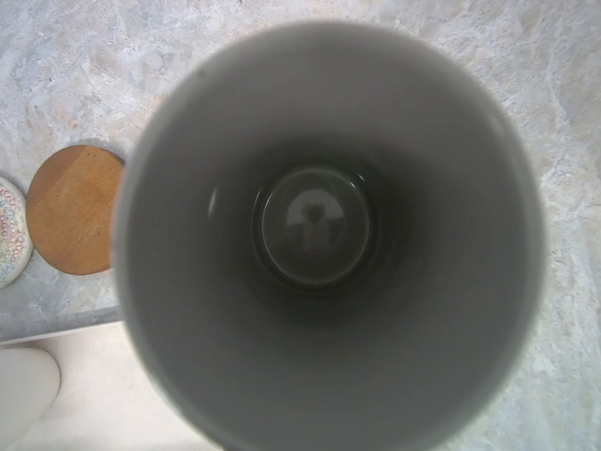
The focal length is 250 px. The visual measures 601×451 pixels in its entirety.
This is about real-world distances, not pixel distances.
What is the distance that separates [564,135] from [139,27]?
0.370 metres

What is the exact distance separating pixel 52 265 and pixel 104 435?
153mm

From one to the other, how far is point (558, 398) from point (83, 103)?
0.468 m

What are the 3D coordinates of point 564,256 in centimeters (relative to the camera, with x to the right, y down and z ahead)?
(20.3, 2.2, 19.6)

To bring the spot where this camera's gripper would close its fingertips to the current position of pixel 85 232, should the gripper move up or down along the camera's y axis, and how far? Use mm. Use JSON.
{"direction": "up", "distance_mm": 45}

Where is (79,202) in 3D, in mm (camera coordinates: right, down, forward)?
(-198, -20, 225)

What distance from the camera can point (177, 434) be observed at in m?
0.222

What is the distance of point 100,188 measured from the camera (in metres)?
0.223

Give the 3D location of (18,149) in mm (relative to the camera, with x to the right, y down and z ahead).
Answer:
(-274, -70, 244)

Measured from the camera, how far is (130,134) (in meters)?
0.233

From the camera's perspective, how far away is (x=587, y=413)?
19.3cm

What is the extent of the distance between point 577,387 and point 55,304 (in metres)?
0.450

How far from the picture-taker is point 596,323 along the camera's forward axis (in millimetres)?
193

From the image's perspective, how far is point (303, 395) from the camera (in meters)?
0.066

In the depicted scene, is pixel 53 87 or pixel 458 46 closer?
pixel 458 46

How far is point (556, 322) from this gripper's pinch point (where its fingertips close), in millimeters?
225

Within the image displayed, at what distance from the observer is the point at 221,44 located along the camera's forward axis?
224 mm

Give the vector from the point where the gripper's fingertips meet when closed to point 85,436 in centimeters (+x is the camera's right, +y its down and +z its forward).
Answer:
(-19.8, 13.4, 13.8)

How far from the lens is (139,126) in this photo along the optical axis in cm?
23.2

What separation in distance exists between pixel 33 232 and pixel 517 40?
440 mm

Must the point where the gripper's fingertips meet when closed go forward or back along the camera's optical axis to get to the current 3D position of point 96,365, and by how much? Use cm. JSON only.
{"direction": "forward", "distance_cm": 13.7}

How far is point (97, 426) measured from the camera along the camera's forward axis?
0.758ft

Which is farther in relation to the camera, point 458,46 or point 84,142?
point 84,142

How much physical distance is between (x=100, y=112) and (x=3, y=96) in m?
0.107

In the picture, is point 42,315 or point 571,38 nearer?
point 571,38
